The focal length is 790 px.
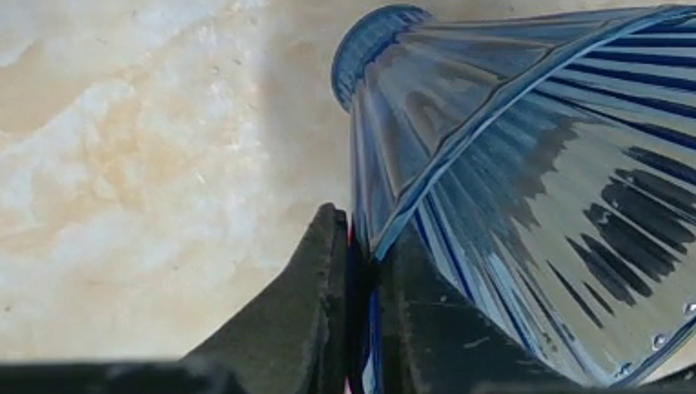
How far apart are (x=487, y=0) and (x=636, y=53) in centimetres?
20.7

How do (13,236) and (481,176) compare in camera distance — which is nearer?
(481,176)

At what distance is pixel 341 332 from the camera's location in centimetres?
8.9

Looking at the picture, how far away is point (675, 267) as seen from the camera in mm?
165

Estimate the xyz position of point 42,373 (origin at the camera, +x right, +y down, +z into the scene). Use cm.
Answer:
(-1.3, 0.7, 3.4)

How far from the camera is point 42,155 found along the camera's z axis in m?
0.279

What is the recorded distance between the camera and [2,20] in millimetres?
255

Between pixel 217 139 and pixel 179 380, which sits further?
pixel 217 139

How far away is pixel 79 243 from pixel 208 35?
91 mm

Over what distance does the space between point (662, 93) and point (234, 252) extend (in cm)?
21.5

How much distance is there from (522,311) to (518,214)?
2.2 cm

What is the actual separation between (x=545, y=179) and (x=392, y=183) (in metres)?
0.071

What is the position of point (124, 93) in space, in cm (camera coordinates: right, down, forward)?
(-8.1, -3.8, 28.5)

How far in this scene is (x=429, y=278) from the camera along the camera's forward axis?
10.8 cm

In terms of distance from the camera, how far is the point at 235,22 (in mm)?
295

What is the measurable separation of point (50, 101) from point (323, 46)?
107 millimetres

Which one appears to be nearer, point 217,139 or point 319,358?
point 319,358

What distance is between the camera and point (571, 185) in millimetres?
174

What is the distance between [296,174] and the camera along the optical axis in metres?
0.335

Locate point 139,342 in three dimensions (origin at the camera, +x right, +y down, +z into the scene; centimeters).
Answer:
(-8.4, 5.8, 32.8)

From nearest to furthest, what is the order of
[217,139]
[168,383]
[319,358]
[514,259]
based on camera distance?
1. [168,383]
2. [319,358]
3. [514,259]
4. [217,139]

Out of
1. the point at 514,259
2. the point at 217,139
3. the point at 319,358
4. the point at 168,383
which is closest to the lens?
the point at 168,383

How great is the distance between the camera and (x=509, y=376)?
3.08 inches
